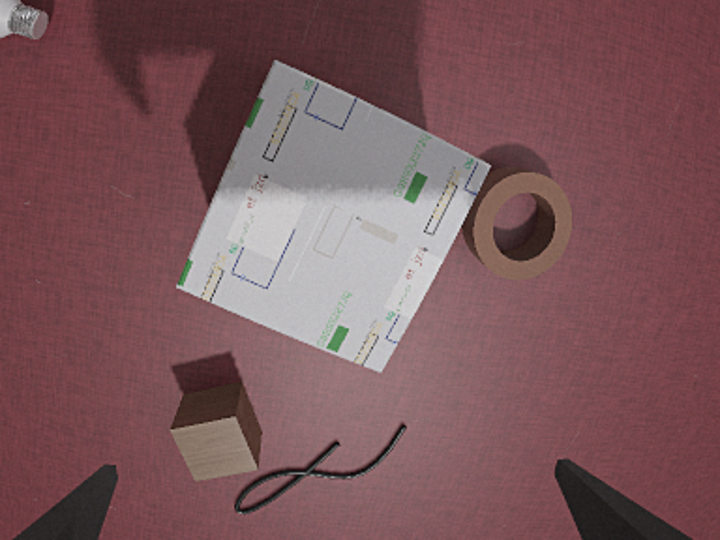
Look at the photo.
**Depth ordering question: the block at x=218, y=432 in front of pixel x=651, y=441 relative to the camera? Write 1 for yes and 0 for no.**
1

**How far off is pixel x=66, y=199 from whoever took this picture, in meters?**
Approximately 0.226m.

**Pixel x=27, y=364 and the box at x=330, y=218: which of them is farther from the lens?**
Farther: pixel x=27, y=364

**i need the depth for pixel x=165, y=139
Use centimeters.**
Approximately 22.4cm.

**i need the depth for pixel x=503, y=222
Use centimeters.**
It's roughly 25.4cm from the lens.

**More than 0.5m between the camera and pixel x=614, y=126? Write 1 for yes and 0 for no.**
0

